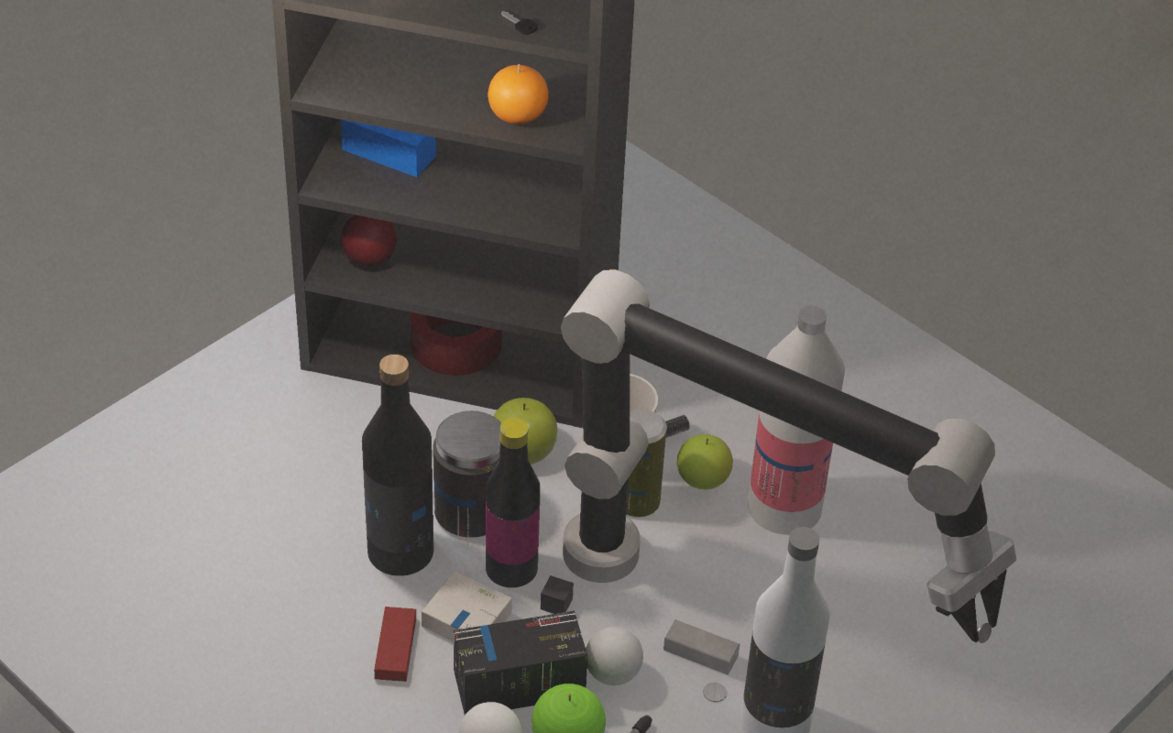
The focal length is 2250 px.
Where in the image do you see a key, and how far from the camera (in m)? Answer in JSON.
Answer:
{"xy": [522, 24], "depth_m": 2.362}

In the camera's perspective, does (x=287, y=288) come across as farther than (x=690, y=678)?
Yes

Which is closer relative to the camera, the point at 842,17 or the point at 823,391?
the point at 823,391

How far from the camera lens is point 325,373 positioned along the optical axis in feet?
9.098

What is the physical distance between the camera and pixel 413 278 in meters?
2.683

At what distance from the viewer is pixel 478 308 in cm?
265.1

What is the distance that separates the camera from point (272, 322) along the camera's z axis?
9.306 ft

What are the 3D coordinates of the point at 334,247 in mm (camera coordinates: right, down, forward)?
(-306, -144, 2718)

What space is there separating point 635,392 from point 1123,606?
613mm

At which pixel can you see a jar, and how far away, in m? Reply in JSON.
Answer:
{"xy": [464, 470], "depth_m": 2.512}

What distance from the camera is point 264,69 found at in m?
4.605

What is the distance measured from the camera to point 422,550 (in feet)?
8.321

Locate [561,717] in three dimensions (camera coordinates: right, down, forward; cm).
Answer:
(-2.6, 36.5, 233.5)

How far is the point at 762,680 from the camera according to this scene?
2.328 m

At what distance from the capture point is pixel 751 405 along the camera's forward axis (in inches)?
89.77

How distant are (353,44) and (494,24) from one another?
0.255 meters

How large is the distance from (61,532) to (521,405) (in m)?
0.550

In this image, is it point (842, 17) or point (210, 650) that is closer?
point (210, 650)

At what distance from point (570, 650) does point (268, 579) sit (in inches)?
14.90
